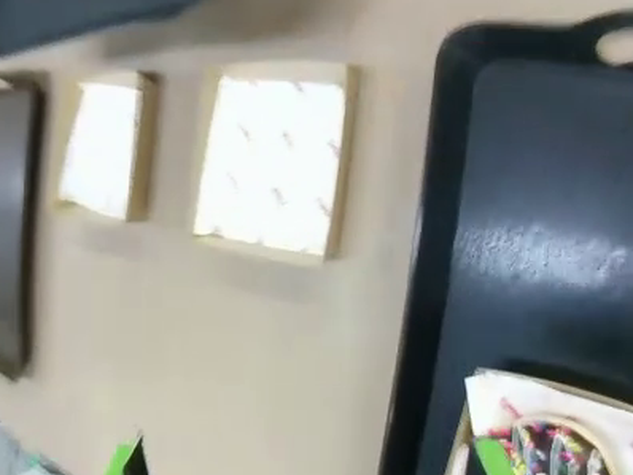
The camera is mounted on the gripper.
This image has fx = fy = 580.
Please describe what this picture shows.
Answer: A slightly blurred view shows a black tray on a pale surface, with a box holding a colourful item at the lower right, two shallow paper-lined boxes and parts of other dark objects at the edges.
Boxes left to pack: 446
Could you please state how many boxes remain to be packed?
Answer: There are 446 boxes left to pack.
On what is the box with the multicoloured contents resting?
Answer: On the black tray.
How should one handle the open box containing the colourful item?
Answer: Keep it level and hold it gently by its sides so that the contents are not crushed or spilled.
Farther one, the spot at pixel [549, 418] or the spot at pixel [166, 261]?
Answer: spot at pixel [166, 261]
